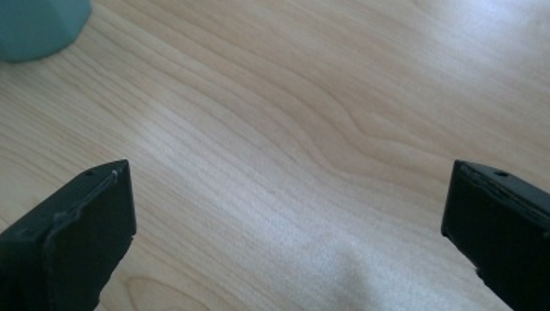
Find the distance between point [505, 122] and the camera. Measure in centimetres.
roughly 17.8 cm
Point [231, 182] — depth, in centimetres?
roughly 15.5 cm
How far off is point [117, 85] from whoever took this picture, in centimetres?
roughly 17.8 cm
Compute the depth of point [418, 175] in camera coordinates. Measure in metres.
roughly 0.162 m
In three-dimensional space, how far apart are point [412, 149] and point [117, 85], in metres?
roughly 0.161 m
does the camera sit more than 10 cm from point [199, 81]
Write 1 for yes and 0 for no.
1
